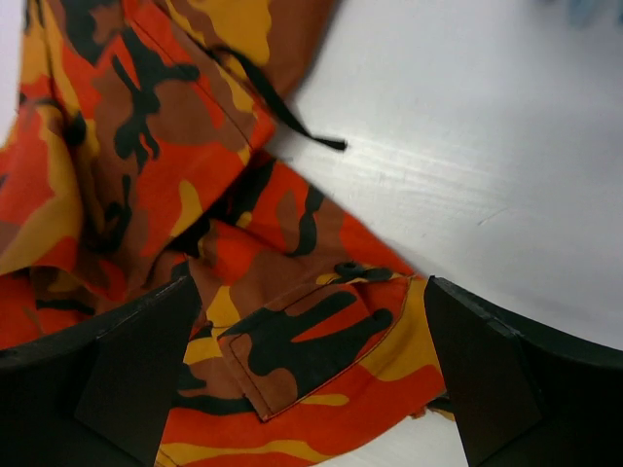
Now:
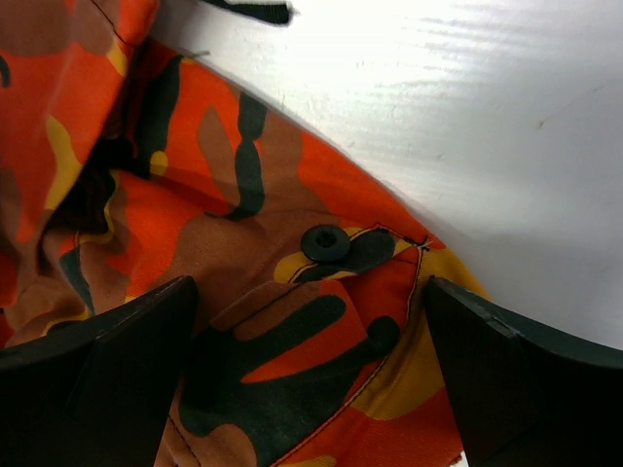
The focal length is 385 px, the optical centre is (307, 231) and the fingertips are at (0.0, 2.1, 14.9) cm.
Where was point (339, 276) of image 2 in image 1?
[355, 281]
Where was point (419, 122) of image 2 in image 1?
[412, 214]
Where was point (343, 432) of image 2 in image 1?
[354, 381]
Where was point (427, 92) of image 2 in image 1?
[418, 199]
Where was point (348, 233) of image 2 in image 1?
[364, 266]
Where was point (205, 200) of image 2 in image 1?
[273, 244]
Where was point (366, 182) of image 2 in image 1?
[378, 244]
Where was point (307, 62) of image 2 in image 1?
[351, 173]
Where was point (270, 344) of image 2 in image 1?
[309, 318]
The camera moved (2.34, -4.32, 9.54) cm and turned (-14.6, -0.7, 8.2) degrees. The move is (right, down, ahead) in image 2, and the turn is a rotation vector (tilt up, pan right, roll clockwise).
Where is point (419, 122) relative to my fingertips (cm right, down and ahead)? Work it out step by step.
Match in image 1: (412, 214)
Lens distortion: small
Without the rotation = (412, 214) rotated by (14.6, 0.7, -8.2) degrees = (412, 96)
Parallax in y = 96 - 122 = -26 px
Pixels from centre = 96 - 231 = -135 px
Depth = (focal length * move down - pixels from centre * move ahead) / parallax = (385 * (-4.32) - (-135) * 9.54) / (-26) = (-1663.2 - (-1287.9)) / (-26) = -375.3 / (-26) = 14.4 cm
Right of the camera = (x - centre x) * depth / focal length = (419 - 307) * 14.4 / 385 = 4.2 cm
Down from the camera = (y - centre y) * depth / focal length = (122 - 231) * 14.4 / 385 = -4.1 cm
From the fingertips = (right, down, depth) - fingertips = (4.2, -4.1, 14.4) - (0.0, 2.1, 14.9) = (4.2, -6.2, -0.5) cm
Would the fingertips close on that exact spot? no
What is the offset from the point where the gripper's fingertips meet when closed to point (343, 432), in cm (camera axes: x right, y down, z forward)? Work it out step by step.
Match in image 1: (354, 381)
Lens distortion: small
Without the rotation = (354, 381) rotated by (14.6, 0.7, -8.2) degrees = (369, 269)
Parallax in y = 269 - 432 = -163 px
Pixels from centre = 269 - 231 = 38 px
Depth = (focal length * move down - pixels from centre * move ahead) / parallax = (385 * (-4.32) - 38 * 9.54) / (-163) = (-1663.2 - 362.52) / (-163) = -2025.72 / (-163) = 12.4 cm
Right of the camera = (x - centre x) * depth / focal length = (343 - 307) * 12.4 / 385 = 1.2 cm
Down from the camera = (y - centre y) * depth / focal length = (432 - 231) * 12.4 / 385 = 6.5 cm
From the fingertips = (right, down, depth) - fingertips = (1.2, 6.5, 12.4) - (0.0, 2.1, 14.9) = (1.2, 4.4, -2.5) cm
Would the fingertips close on that exact spot? maybe
